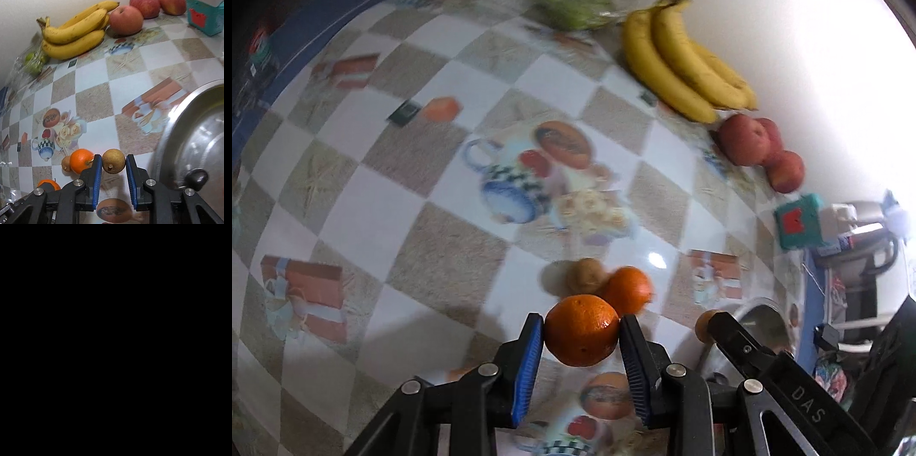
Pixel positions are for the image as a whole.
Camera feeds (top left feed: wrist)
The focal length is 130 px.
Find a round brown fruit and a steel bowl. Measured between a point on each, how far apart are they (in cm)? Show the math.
Round brown fruit: at (113, 161), depth ~ 12.0 cm
Steel bowl: at (176, 123), depth ~ 12.6 cm
Difference across the image ~ 7.6 cm
Depth difference = 12.6 - 12.0 = 0.6 cm
Straight-line distance = sqrt(difference across the image**2 + depth difference**2) = sqrt(7.6**2 + 0.6**2) = 7.6 cm
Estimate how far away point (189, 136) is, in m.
0.141
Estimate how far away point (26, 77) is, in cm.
31.9
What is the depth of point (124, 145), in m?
0.172
